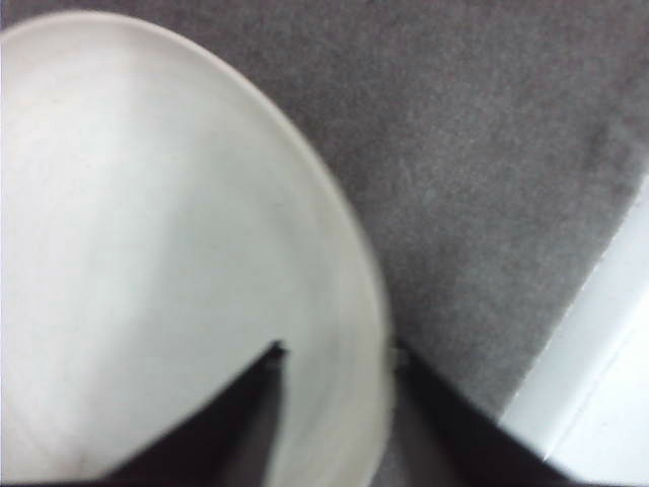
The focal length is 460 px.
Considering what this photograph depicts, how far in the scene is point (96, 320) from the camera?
181 mm

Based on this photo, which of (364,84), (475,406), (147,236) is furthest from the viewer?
(147,236)

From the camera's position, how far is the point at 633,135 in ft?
0.44

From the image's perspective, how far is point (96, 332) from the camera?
7.15 inches

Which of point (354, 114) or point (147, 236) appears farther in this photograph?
point (147, 236)

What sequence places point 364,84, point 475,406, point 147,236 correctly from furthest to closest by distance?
point 147,236, point 364,84, point 475,406

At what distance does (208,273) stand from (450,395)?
0.10 m

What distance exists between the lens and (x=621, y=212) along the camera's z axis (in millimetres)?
136

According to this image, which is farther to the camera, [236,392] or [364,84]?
[364,84]

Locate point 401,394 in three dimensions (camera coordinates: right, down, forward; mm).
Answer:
(16, 37, 113)

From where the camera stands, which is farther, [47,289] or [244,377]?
[47,289]

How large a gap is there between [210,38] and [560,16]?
0.365 feet

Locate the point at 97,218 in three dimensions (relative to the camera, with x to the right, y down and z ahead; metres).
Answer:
(-0.091, -0.009, 0.175)

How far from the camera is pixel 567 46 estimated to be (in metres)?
0.13

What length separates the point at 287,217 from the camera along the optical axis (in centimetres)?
16.0

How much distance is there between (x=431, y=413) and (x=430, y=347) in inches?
2.21

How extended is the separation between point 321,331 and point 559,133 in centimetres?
9.8

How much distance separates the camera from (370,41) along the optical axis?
0.480ft

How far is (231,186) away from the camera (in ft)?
0.53

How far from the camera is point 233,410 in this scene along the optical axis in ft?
0.32

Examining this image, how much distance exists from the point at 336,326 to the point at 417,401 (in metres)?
0.06

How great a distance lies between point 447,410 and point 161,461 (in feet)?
0.19

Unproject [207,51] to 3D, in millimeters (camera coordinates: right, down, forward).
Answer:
(-45, -66, 160)
